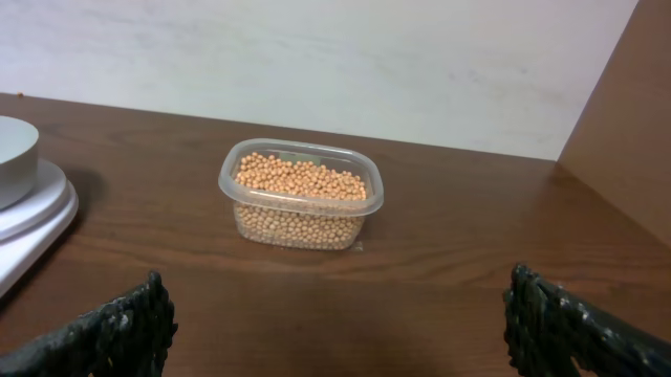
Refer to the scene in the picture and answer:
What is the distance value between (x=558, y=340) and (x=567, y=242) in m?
0.460

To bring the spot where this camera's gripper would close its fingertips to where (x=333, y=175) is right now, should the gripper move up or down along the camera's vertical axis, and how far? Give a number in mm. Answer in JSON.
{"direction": "up", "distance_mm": 47}

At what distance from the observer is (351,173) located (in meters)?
0.392

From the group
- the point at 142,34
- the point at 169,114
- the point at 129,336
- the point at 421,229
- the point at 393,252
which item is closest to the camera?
the point at 129,336

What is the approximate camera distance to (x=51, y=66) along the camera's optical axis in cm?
52.1

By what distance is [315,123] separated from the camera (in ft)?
2.006

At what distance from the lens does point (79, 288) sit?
0.900 ft

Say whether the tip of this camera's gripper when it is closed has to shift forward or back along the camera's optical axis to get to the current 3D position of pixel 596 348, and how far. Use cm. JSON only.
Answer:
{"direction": "back", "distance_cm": 3.4}

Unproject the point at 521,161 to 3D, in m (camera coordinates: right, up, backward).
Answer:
(0.371, 0.049, -0.662)

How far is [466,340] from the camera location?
285 mm

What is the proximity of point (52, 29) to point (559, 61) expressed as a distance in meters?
0.820

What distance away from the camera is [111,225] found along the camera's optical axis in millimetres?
339

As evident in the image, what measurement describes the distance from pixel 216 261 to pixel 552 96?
0.653 m

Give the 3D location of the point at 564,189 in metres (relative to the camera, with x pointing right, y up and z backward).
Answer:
(0.403, -0.004, -0.585)

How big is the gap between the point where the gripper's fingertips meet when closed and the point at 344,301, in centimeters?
21.8

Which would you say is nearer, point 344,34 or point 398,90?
point 344,34

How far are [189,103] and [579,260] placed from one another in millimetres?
611

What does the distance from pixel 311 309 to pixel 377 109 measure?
0.414 meters

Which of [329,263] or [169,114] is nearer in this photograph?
[329,263]

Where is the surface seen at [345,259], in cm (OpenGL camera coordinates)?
(1.4, -7.4, -34.8)

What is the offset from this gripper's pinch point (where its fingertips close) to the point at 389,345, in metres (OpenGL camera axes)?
(0.046, -0.092, -0.177)

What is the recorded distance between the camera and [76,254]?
302 mm

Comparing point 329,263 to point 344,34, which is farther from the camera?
point 344,34

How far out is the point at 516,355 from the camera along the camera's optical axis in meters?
0.086

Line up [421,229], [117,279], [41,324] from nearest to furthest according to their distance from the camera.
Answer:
[41,324]
[117,279]
[421,229]

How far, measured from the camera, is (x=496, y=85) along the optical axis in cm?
61.0

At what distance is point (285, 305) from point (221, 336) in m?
0.057
